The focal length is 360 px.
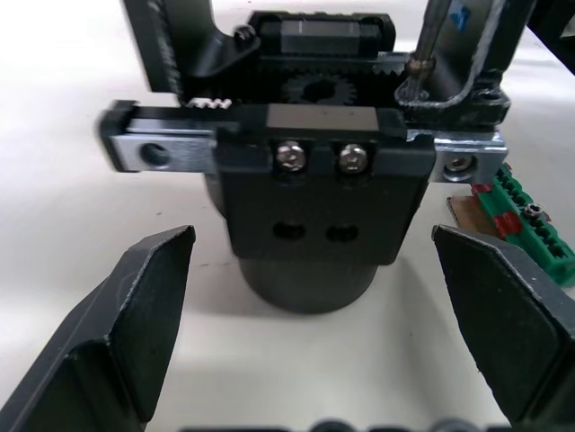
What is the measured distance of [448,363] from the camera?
0.095 metres

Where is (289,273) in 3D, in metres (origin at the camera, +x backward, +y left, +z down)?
(-0.087, 0.000, 0.014)

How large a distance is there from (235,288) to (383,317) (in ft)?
0.147

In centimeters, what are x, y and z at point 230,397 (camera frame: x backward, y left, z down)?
(-8.9, 1.5, 4.6)

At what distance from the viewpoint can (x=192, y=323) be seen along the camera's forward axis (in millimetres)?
101

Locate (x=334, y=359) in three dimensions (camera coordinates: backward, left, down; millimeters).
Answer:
(-96, -13, 39)

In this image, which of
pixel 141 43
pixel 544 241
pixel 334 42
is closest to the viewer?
pixel 141 43

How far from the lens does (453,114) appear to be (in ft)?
0.209

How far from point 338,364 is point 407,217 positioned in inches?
2.01

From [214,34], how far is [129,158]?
1.30 inches

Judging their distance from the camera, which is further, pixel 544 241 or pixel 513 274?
pixel 544 241

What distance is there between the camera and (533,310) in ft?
0.200

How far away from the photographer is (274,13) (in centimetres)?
8.0

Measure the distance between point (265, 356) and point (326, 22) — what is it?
85 millimetres

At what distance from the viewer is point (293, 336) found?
0.327 ft

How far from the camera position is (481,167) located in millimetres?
66

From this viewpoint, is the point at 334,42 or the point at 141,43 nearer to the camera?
the point at 141,43

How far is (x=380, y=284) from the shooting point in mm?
111

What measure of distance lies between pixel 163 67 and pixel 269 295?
2.54 inches

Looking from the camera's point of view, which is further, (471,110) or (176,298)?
(176,298)

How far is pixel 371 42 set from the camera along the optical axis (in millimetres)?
79

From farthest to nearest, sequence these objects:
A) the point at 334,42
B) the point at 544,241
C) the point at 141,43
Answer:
the point at 544,241
the point at 334,42
the point at 141,43

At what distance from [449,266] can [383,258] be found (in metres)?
0.028
